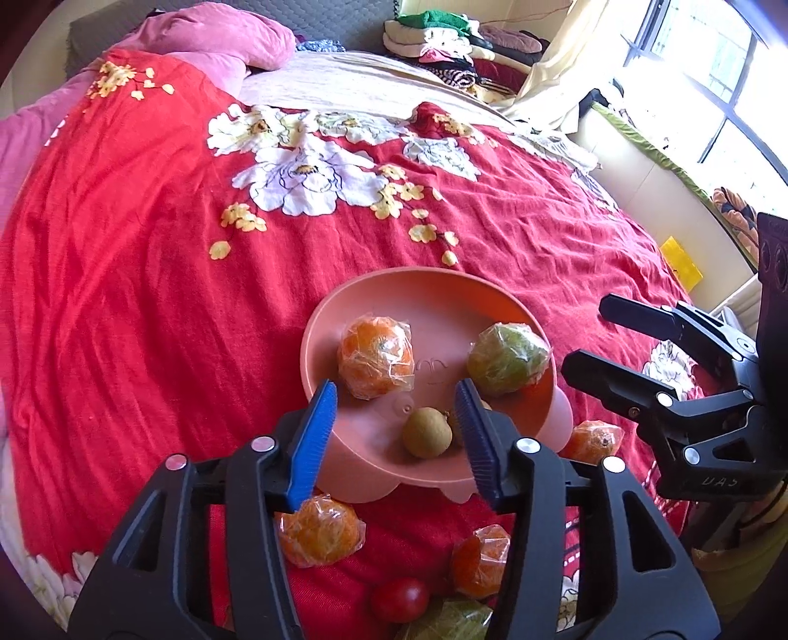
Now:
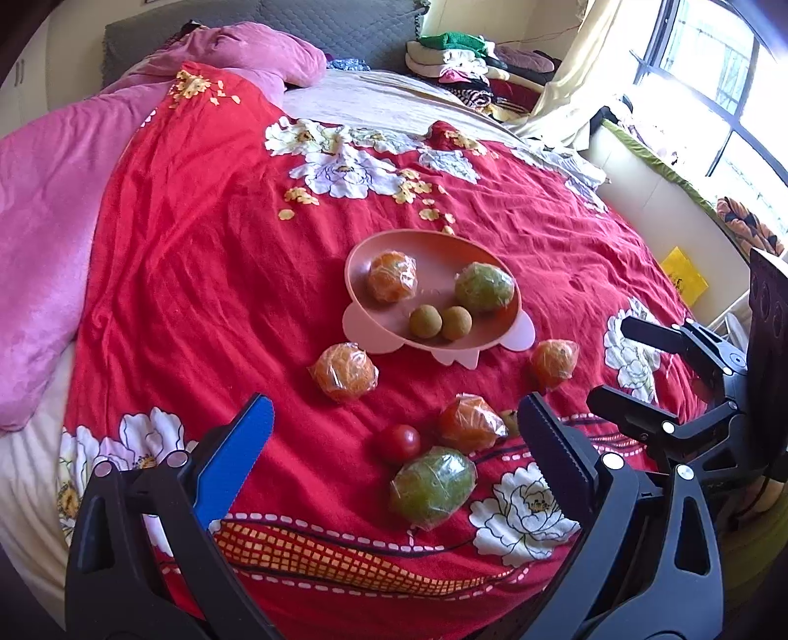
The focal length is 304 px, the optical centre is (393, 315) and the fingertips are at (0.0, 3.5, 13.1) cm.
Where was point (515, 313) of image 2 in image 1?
[550, 393]
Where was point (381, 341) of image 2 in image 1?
[367, 485]
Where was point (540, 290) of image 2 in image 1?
[571, 342]
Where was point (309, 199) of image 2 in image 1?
[252, 222]
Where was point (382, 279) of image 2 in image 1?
[361, 373]
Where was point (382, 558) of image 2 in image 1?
out of view
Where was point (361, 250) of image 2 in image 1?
[326, 312]
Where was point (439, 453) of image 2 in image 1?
[453, 616]
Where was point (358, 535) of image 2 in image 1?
out of view
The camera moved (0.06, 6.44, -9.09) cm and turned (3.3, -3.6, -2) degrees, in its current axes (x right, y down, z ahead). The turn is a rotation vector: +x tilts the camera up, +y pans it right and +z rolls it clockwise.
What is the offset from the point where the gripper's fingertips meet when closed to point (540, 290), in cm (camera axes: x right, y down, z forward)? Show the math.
In image 1: (571, 342)
Lens distortion: too large to triangulate
Depth ≈ 29.0 cm
Right of the camera ≈ 15.3 cm
Down from the camera ≈ -2.6 cm
Offset = (right, down, depth) − fingertips = (15.3, -2.6, 29.0) − (0.0, 3.5, 13.1) = (15.3, -6.1, 15.9) cm
Between the fingers? no
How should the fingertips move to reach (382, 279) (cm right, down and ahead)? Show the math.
In image 1: (361, 373)
Lens distortion: small
Corrected for the turn = (361, 373) rotated by (-3.3, 3.6, 2) degrees = (378, 390)
Shift in y = 390 − 279 = 111 px
Pixels from centre = 390 − 315 = 75 px
Depth = (focal length × move down − pixels from centre × move ahead) / shift = (304 × 6.44 − 75 × (-9.09)) / 111 = (1957.76 − (-681.75)) / 111 = 2639.51 / 111 = 23.8 cm
Right of the camera = (x − centre x) × depth / focal length = (382 − 393) × 23.8 / 304 = -0.9 cm
Down from the camera = (y − centre y) × depth / focal length = (279 − 315) × 23.8 / 304 = -2.8 cm
Offset = (right, down, depth) − fingertips = (-0.9, -2.8, 23.8) − (0.0, 3.5, 13.1) = (-0.9, -6.3, 10.7) cm
Between the fingers? no
